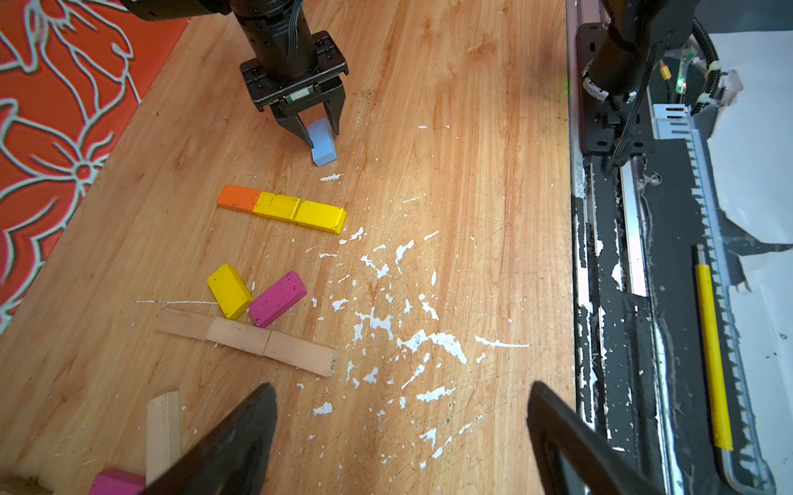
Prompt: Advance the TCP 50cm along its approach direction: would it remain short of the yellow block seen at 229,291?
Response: no

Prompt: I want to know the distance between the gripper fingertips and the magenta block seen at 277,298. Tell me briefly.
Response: About 25.7cm.

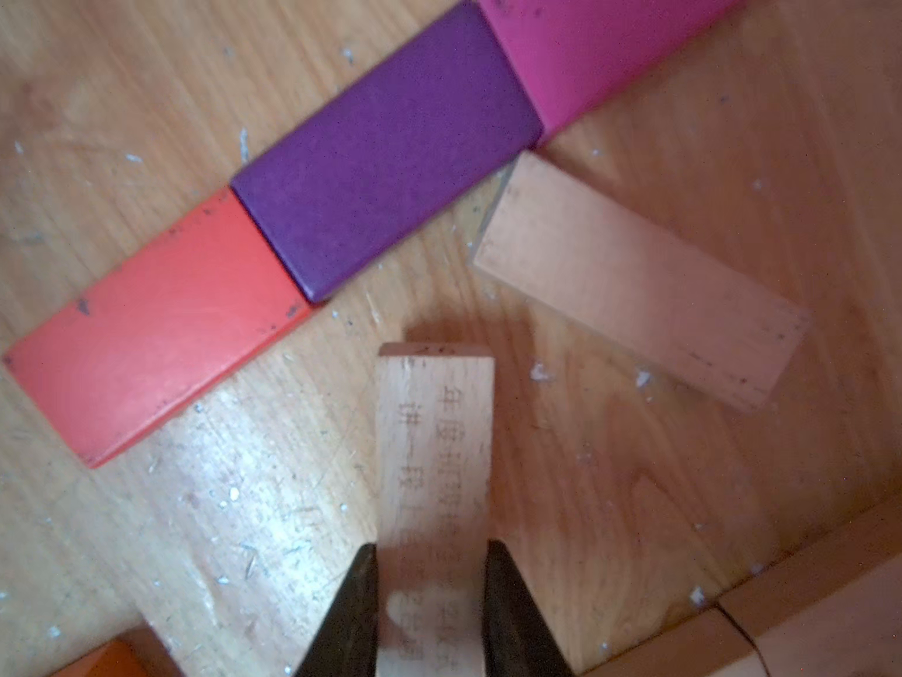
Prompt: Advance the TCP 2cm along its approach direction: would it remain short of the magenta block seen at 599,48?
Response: yes

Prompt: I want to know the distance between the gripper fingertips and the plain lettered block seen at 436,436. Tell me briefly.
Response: About 3.5cm.

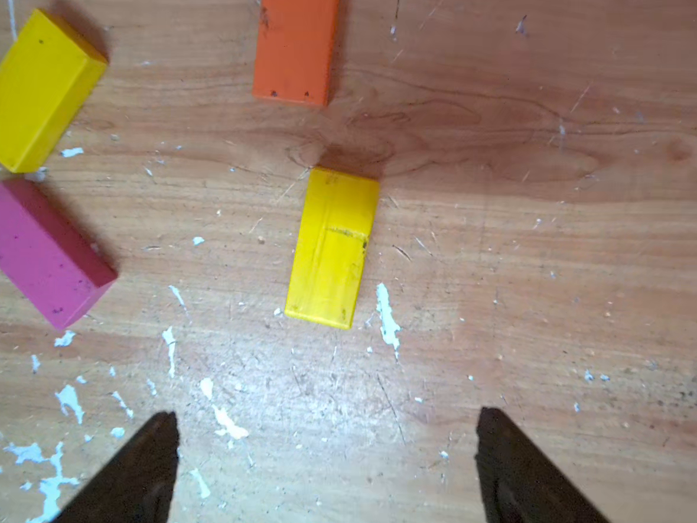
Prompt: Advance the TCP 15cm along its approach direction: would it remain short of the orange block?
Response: no

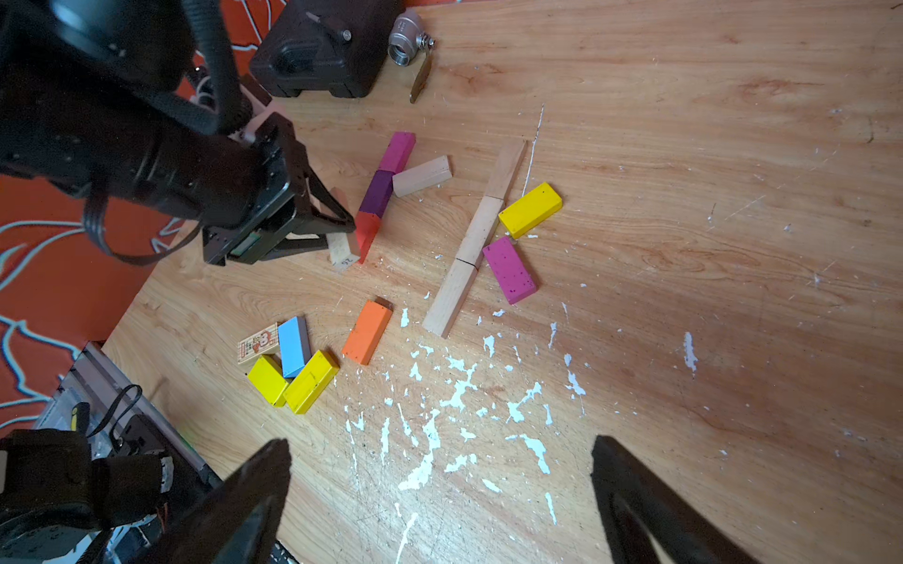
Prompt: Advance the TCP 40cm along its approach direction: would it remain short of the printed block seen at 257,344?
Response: no

